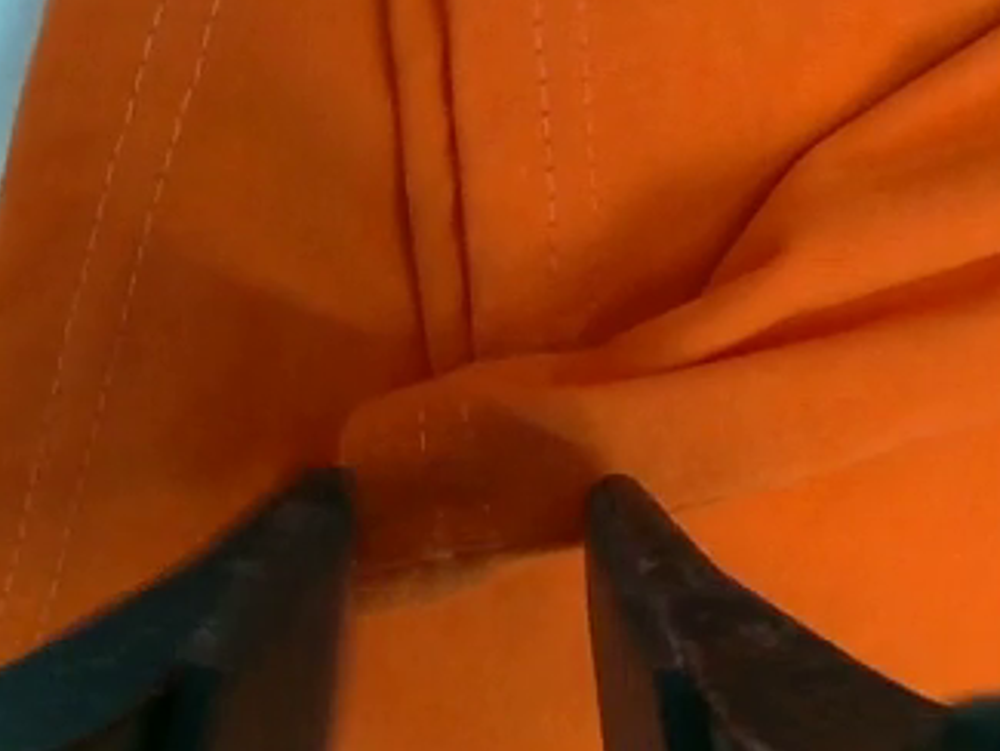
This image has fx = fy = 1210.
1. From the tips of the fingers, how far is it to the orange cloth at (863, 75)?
78 mm
